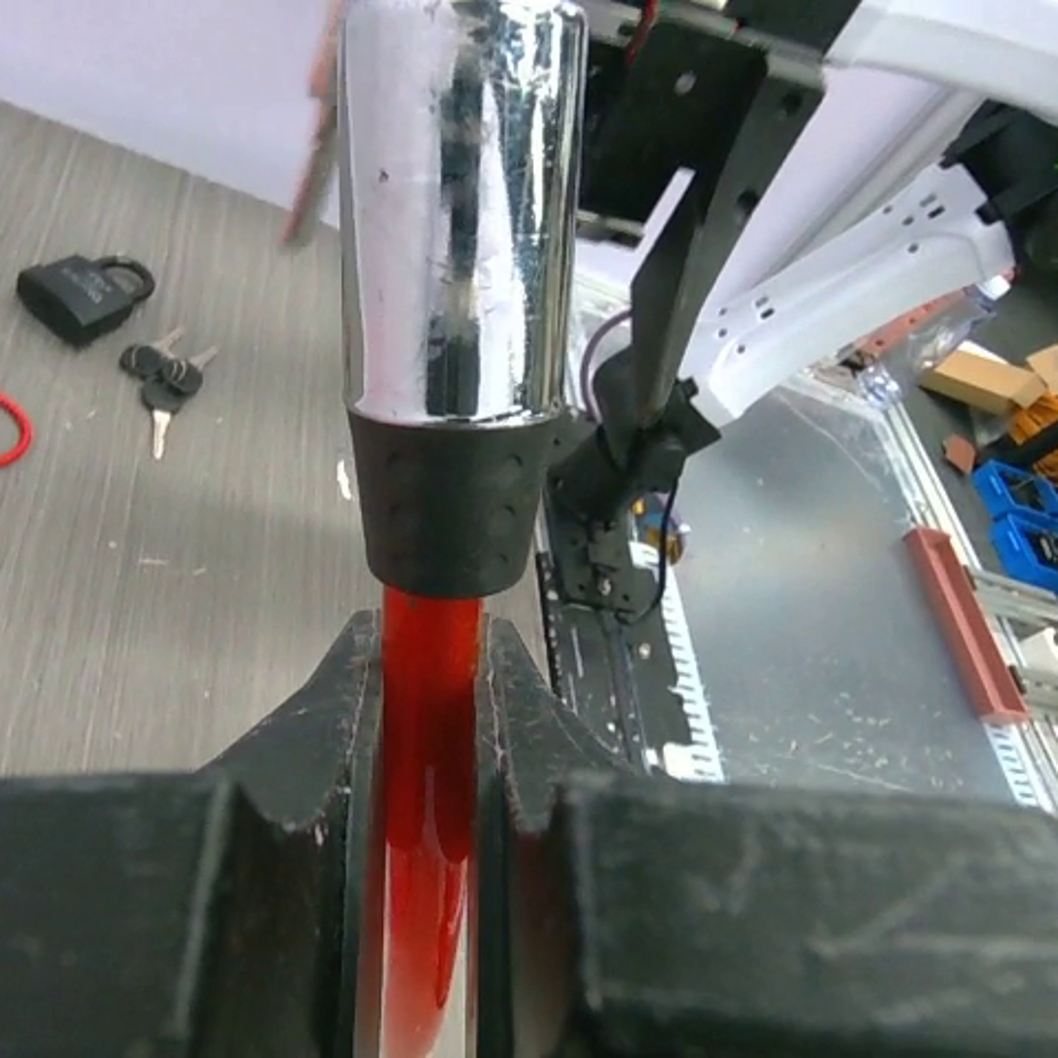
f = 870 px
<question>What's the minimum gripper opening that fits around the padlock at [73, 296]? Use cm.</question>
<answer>5.7cm</answer>
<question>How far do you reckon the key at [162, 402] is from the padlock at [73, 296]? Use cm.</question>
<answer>8.5cm</answer>
